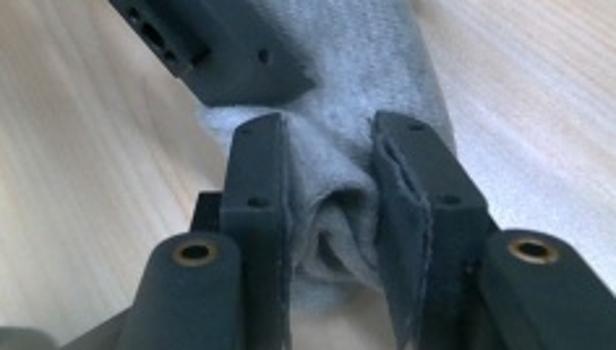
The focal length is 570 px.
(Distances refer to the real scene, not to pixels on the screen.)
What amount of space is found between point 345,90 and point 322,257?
0.028 metres

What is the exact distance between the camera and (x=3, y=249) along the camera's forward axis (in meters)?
0.143

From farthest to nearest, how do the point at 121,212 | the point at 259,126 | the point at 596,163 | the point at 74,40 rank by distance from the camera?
the point at 74,40 > the point at 121,212 > the point at 596,163 > the point at 259,126

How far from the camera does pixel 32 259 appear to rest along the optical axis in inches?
5.54

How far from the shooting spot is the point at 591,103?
0.125m

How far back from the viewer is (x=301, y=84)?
93 millimetres

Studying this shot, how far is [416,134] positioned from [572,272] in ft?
0.102

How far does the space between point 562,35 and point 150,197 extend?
4.18 inches

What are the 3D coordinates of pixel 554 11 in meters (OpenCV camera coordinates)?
(0.059, -0.039, 0.136)

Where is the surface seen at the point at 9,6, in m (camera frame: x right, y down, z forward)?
(-0.100, -0.056, 0.180)

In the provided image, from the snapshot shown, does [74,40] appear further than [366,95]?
Yes

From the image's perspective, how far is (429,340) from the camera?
0.076m

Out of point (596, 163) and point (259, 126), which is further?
point (596, 163)

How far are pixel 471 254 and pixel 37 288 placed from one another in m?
0.109

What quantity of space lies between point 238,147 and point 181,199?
0.198ft

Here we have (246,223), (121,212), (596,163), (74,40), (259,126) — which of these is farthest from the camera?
(74,40)

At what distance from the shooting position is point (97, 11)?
0.169 metres

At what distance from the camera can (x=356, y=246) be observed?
8.9cm

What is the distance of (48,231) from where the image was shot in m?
0.143

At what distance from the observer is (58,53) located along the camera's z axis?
166 millimetres

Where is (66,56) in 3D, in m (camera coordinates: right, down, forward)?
(-0.073, -0.036, 0.165)

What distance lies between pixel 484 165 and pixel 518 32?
3.6 centimetres
